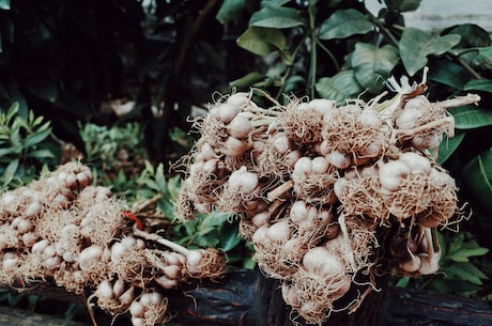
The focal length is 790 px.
Input: How far apart are point (4, 77) and the bundle of garlic stems seen at (328, 188) in real space, point to point? Round it.
Output: ~0.74 meters
Input: What distance separates the broad green leaf seen at (423, 47) from the plant stem seen at (162, 242)? Round it.
Output: They're about 0.38 meters apart.
Input: Quick one: depth of the bundle of garlic stems seen at (328, 188)? Round it.
Output: Maybe 0.67 meters.
Input: What is the distance between point (318, 127) and the garlic stem seen at (429, 127), measured point to point? Round it.
Output: About 0.09 meters apart.
